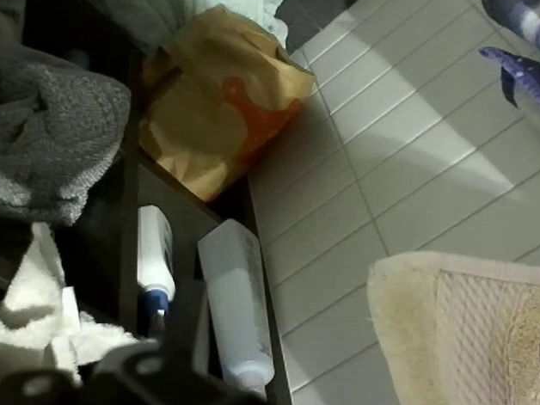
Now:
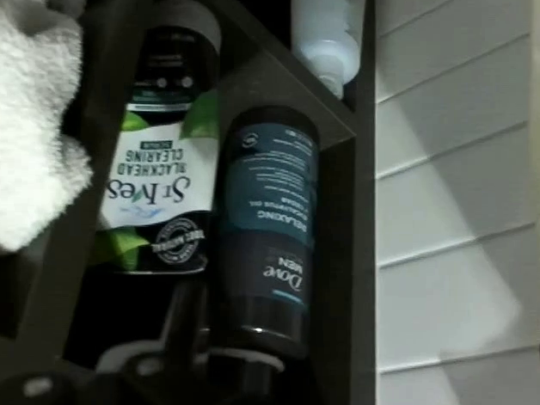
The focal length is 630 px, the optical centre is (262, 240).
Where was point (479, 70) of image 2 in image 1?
[360, 365]
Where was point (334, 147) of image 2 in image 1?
out of view
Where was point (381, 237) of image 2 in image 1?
out of view
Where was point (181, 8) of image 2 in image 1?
hidden
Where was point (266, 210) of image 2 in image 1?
out of view
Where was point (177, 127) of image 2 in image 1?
out of view
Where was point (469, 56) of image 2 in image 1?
[350, 353]
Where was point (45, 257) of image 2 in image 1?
out of view
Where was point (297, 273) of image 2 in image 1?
out of view
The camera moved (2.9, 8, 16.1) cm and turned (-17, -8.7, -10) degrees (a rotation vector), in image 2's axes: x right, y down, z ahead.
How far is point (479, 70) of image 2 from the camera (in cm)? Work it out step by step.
Match in image 1: (360, 365)
Lens distortion: small
With the camera's turn undone = (360, 365) rotated by (17, 8.7, 10) degrees = (451, 202)
Disparity in y = 202 - 70 = 132 px
Pixels from centre = 202 - 240 = -38 px
Depth = (focal length × move down - pixels from centre × move ahead) / disparity = (630 × 8 - (-38) × 16.1) / 132 = (5040 - (-611.8)) / 132 = 5651.8 / 132 = 42.8 cm
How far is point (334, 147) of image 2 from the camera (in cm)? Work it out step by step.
Match in image 1: out of view, so can't triangulate
Depth by eye ≈ 46.1 cm
